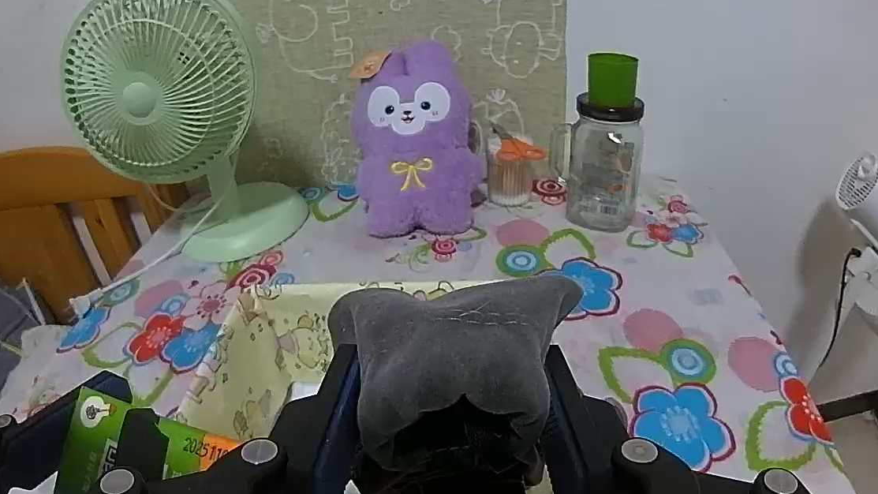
Toward the purple plush toy seen at 418,177, the grey soft pouch seen at 453,379 must move in the image in this vertical direction: up.
Pushing the grey soft pouch seen at 453,379 to the purple plush toy seen at 418,177 moves it, in depth from the camera, farther
